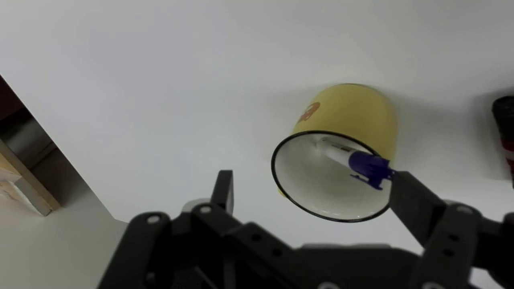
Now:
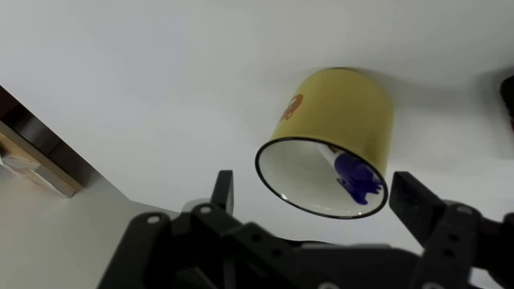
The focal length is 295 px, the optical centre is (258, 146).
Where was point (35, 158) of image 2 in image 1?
[17, 170]
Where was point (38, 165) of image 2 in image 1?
[19, 178]
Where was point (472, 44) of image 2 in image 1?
[468, 67]
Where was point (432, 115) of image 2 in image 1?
[431, 132]
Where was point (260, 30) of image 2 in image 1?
[284, 44]
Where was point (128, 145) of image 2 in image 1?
[129, 154]
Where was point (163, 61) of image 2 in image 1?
[185, 69]
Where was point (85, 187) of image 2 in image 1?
[63, 206]
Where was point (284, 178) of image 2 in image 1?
[295, 181]
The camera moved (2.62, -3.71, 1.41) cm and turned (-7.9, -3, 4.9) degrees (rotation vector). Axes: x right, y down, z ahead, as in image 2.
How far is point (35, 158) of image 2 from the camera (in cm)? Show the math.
Match in image 1: (17, 170)
Lens distortion: small
Corrected for the turn = (17, 170) rotated by (7.9, 3, -4.9) degrees = (44, 148)
Disparity in y = 148 - 158 = -10 px
Pixels from centre = 148 - 146 = 2 px
Depth = (focal length × move down - pixels from centre × move ahead) / disparity = (295 × (-3.71) - 2 × 1.41) / (-10) = (-1094.45 - 2.82) / (-10) = -1097.27 / (-10) = 109.7 cm
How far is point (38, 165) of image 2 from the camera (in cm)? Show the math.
Match in image 1: (19, 178)
Lens distortion: small
Corrected for the turn = (19, 178) rotated by (7.9, 3, -4.9) degrees = (47, 155)
Disparity in y = 155 - 165 = -10 px
Pixels from centre = 155 - 146 = 9 px
Depth = (focal length × move down - pixels from centre × move ahead) / disparity = (295 × (-3.71) - 9 × 1.41) / (-10) = (-1094.45 - 12.69) / (-10) = -1107.14 / (-10) = 110.7 cm
